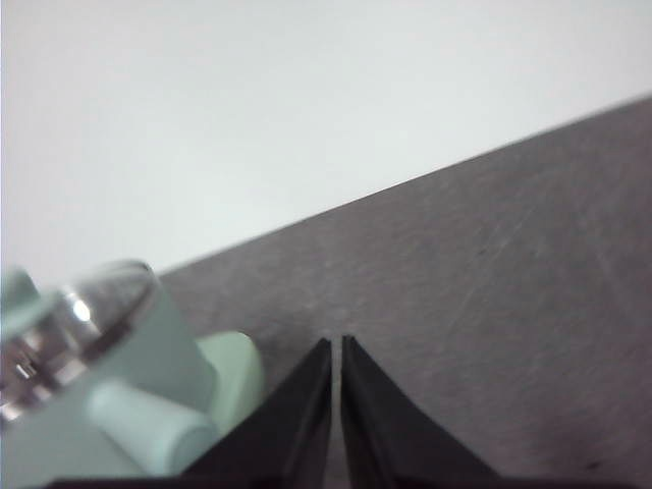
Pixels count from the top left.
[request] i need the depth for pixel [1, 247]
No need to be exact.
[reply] Looks like 80 centimeters.
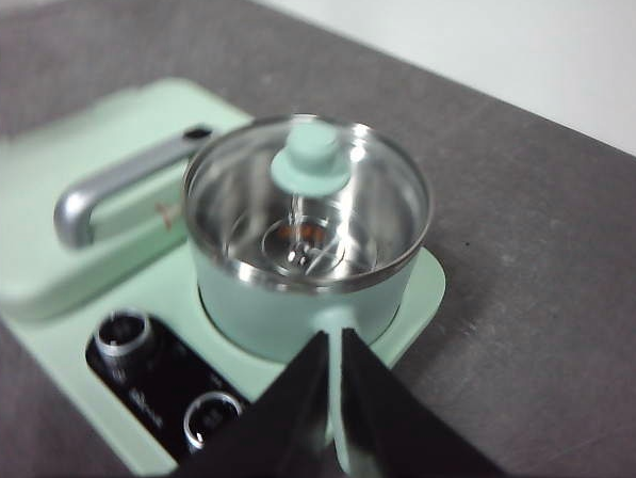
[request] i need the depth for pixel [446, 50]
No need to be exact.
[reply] Looks like 70 centimeters.
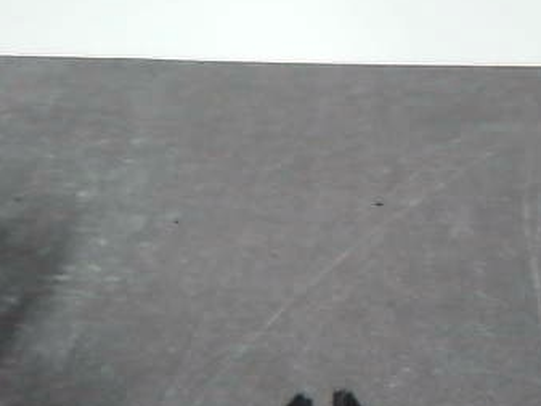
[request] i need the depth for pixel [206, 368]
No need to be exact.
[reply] Looks like 32 centimeters.
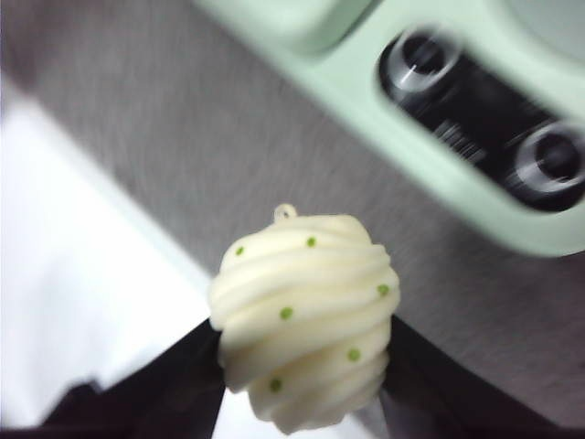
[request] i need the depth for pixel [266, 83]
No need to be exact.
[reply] Looks like 32 centimeters.
